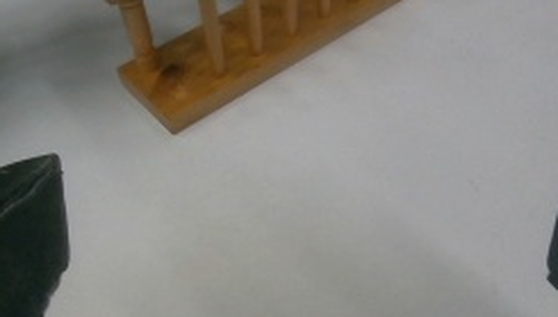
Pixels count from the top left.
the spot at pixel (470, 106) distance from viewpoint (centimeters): 29.8
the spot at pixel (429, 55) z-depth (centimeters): 33.2
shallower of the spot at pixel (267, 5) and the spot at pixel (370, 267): spot at pixel (370, 267)
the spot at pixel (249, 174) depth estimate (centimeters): 27.3
